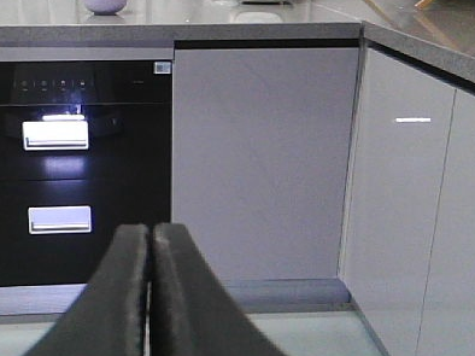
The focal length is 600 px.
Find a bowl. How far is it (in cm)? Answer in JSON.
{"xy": [103, 1], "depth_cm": 154.8}
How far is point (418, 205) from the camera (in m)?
1.193
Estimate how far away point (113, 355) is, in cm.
7.2
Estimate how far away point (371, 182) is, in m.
1.424
